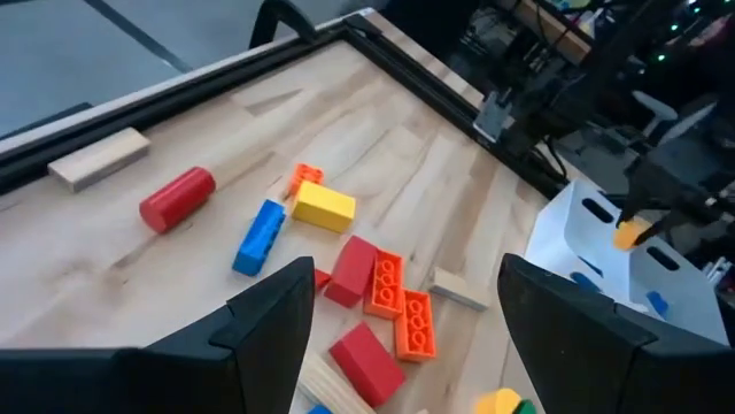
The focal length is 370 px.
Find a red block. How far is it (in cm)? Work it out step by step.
Position in the image: (369, 366)
Endpoints: (350, 380), (386, 351)
Span in the image = sqrt((386 - 350)**2 + (380 - 351)**2) = 46 px
Physical span ~ 3.8 cm
Distance from the camera = focal length * physical span / span in the image = 370 * 3.8 / 46 = 30.6 cm
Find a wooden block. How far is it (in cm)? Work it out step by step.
Position in the image: (113, 153)
Endpoints: (94, 144), (108, 175)
Span in the image = sqrt((108 - 94)**2 + (175 - 144)**2) = 34 px
Physical span ~ 3.0 cm
Distance from the camera = focal length * physical span / span in the image = 370 * 3.0 / 34 = 32.6 cm
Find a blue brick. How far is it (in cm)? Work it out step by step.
Position in the image: (264, 230)
Endpoints: (243, 273), (276, 203)
Span in the image = sqrt((276 - 243)**2 + (273 - 203)**2) = 77 px
Physical span ~ 7.0 cm
Distance from the camera = focal length * physical span / span in the image = 370 * 7.0 / 77 = 33.6 cm
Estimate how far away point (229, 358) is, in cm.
5.7
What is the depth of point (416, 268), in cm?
43.0
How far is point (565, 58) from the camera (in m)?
1.786
